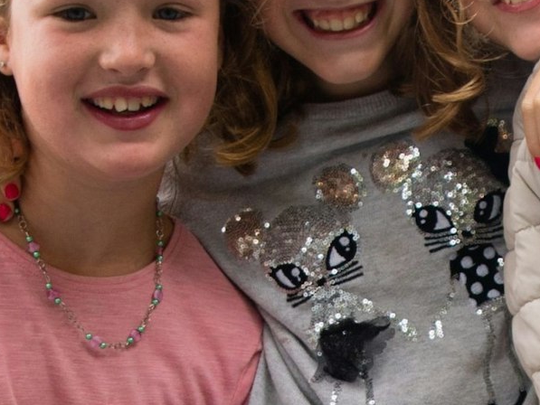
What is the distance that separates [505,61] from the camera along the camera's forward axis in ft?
7.17

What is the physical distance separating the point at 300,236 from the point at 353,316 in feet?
0.49

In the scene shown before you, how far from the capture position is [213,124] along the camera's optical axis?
2.20 m

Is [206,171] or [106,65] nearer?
[106,65]

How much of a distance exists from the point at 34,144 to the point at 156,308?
0.92 ft

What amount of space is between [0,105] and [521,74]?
74cm

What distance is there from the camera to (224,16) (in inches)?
83.6

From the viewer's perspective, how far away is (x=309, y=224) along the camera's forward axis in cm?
214

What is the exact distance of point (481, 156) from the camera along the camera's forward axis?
2130 mm

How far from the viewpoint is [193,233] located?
2.23 m

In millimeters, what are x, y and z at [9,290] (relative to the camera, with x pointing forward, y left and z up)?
(2020, 342, -116)

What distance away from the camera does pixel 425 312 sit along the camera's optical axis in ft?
6.69

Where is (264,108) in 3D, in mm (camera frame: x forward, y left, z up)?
(2179, 7, 136)

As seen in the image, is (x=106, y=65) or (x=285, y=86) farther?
(x=285, y=86)

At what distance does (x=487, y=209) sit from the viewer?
209 cm

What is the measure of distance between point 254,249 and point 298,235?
0.07 m

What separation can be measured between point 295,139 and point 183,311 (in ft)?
0.98

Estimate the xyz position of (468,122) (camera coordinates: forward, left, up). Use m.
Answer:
(2.14, -0.28, 0.11)

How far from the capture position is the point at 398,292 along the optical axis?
206 cm

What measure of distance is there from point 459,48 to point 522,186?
0.99 feet
